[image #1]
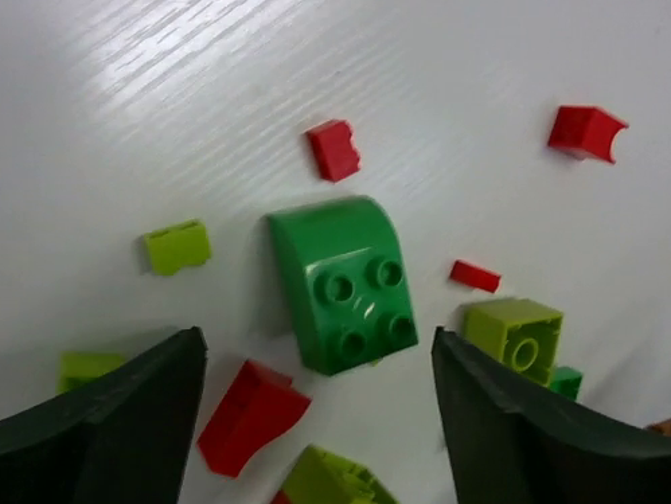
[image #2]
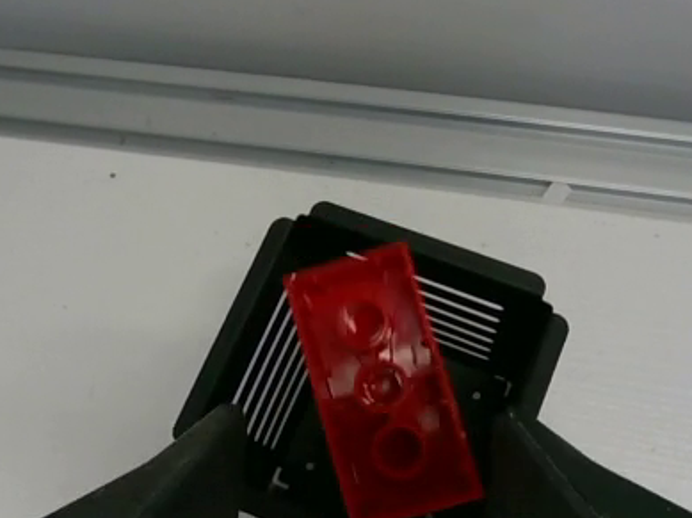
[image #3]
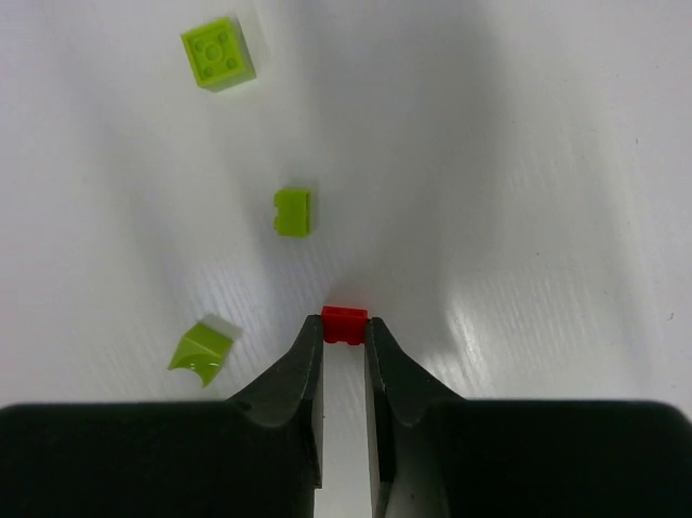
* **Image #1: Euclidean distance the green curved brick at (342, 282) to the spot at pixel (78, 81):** 81 mm
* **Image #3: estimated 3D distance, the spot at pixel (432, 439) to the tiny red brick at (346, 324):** 107 mm
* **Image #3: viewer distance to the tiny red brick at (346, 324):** 149 mm
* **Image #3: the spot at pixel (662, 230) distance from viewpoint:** 139 mm
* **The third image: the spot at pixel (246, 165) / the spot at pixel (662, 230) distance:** 142 mm
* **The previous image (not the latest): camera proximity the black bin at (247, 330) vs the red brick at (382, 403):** the red brick
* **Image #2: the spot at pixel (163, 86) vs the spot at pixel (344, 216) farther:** the spot at pixel (163, 86)
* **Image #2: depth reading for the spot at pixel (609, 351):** 280 mm
